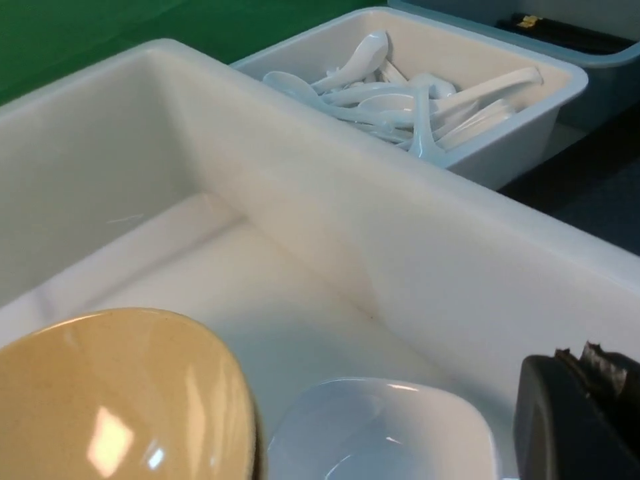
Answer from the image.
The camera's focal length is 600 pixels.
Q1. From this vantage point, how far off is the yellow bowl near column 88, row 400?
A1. around 374 mm

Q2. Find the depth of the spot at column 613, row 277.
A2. around 226 mm

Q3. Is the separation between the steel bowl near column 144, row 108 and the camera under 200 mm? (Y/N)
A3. not in the image

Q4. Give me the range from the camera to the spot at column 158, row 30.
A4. around 570 mm

